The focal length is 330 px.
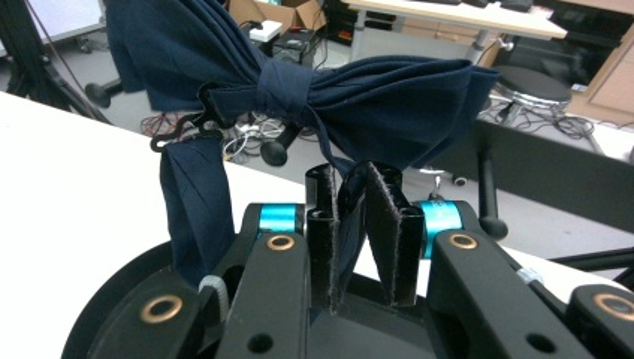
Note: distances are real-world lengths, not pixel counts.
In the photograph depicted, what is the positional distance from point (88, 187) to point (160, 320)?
338 mm

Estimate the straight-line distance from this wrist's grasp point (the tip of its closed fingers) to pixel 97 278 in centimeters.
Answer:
23.8

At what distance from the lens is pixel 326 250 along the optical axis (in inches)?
3.18

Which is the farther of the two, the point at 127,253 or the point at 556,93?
the point at 556,93

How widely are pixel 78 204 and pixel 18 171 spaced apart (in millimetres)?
86

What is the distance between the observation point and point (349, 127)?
0.411 ft

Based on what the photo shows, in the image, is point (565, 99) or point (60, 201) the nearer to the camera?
point (60, 201)

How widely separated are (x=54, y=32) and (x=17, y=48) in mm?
989

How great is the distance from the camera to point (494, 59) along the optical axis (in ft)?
6.068

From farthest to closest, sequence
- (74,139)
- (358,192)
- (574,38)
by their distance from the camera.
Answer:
(574,38) > (74,139) > (358,192)

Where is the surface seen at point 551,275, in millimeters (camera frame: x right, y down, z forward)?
(225, 93, 310)

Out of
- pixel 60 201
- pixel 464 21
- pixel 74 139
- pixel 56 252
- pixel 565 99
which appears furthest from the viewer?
pixel 565 99

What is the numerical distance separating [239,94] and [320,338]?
19.3 centimetres

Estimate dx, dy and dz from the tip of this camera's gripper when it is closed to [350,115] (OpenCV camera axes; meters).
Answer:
(0.004, -0.030, 0.007)

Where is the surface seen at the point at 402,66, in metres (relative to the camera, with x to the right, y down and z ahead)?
(0.029, -0.038, 0.110)

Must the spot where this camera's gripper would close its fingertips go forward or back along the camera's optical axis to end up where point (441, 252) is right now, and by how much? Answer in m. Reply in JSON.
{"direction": "back", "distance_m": 0.047}

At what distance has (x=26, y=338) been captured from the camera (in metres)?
0.215

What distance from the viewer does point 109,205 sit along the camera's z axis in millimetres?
307

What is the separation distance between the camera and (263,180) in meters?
0.380

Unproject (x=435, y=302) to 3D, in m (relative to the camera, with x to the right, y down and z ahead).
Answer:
(0.026, 0.027, 0.070)

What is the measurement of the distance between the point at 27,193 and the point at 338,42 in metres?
2.689

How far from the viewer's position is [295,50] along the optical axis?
156.1 cm

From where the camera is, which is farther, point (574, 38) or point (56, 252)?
point (574, 38)

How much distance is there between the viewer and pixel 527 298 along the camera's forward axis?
0.052m

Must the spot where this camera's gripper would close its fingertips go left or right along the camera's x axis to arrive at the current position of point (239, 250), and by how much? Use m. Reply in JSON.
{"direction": "left", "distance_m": 0.026}

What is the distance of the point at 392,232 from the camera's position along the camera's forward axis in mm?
81

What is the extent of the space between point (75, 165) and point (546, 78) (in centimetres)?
166.5
